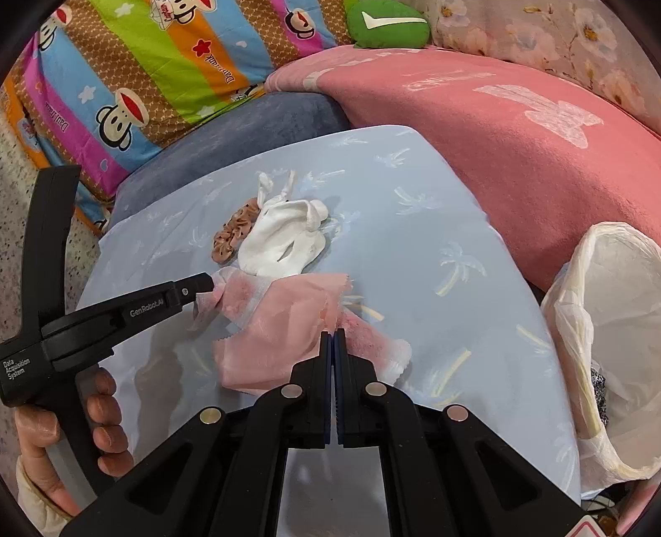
From the camera, how far is the surface at (421, 98)? Roughly is fine. Tell me briefly.
The distance from the camera to the surface at (421, 98) is 34 centimetres.
Depth of the surface at (233, 328) from the viewer? Roughly is fine. Tell me briefly.
The surface at (233, 328) sits 20 centimetres from the camera.
is the surface at (430, 268) further away than 40 centimetres from cam
Yes or no?
No.
Tell me how far into the scene the surface at (364, 278) sits, measured from the camera. Roughly is fine. Tell me briefly.
Along the camera's viewing axis, the surface at (364, 278) is 19 centimetres out.
